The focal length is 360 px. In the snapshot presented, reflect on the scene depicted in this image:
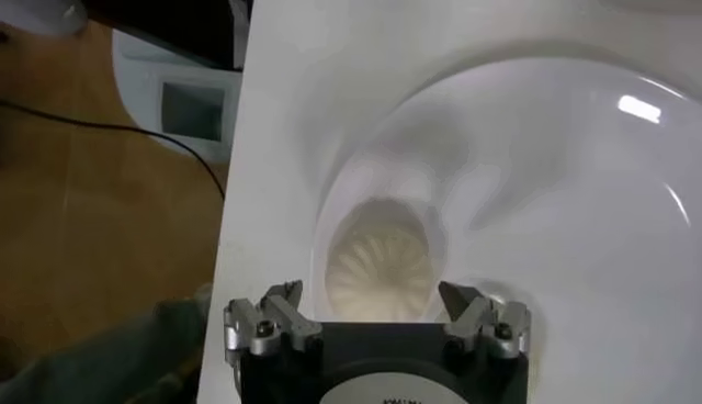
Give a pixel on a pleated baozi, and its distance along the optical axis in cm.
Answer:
(378,262), 23.2 cm

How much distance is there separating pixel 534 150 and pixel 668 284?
0.429 ft

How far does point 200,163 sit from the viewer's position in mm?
1141

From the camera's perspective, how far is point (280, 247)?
11.87 inches

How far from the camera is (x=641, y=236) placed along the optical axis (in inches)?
9.86

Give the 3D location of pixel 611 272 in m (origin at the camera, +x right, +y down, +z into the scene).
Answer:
(0.184, 0.049, 0.255)

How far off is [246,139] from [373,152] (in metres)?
0.116

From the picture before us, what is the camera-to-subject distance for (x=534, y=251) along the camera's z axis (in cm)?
26.4

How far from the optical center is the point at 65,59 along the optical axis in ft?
4.073

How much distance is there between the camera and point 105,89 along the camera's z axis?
120.9cm

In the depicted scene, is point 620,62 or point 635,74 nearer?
point 635,74

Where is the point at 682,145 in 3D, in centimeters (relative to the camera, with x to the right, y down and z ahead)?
(21.5, -3.8, 23.4)

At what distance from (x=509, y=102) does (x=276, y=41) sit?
0.626 ft

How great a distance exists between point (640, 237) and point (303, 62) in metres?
0.284

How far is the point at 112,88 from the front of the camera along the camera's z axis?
3.948 ft

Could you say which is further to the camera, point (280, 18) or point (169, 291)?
point (169, 291)

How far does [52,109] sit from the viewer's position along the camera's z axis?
125.2cm

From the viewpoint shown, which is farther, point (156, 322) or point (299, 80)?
point (156, 322)
